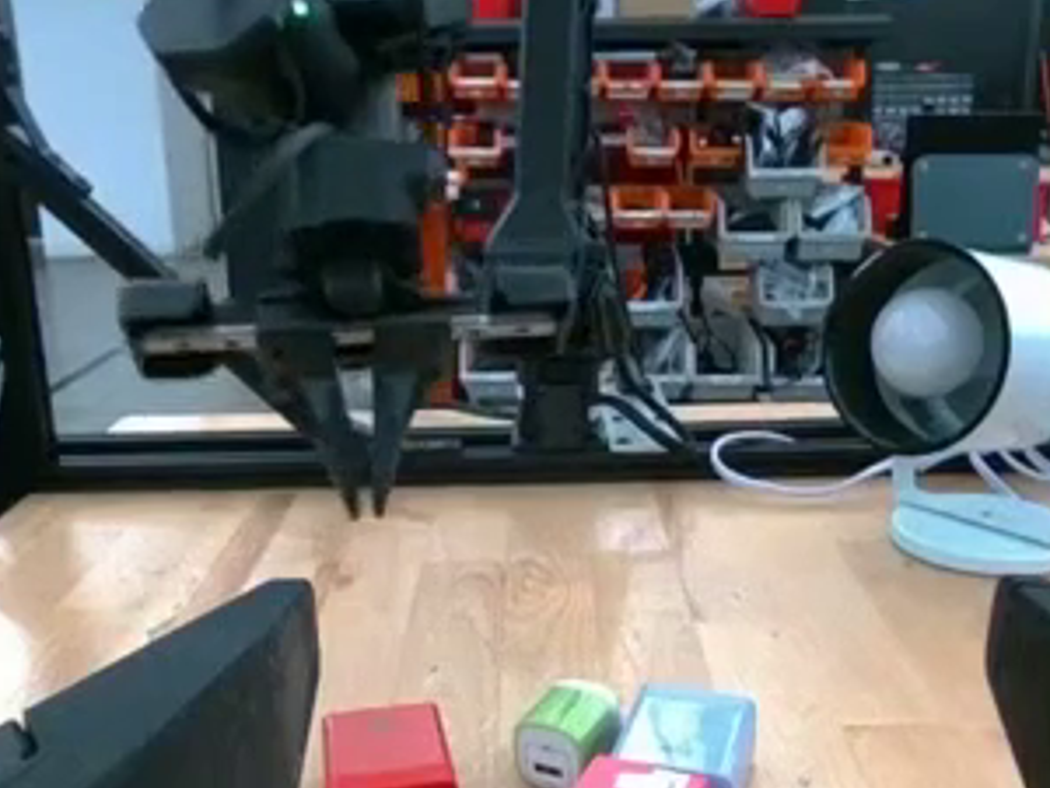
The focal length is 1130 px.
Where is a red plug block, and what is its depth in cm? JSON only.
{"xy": [390, 779], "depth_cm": 38.2}
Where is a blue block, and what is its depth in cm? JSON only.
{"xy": [687, 733], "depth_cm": 40.4}
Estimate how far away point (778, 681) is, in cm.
49.3
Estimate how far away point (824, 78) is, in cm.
217.4
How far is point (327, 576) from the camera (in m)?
0.608
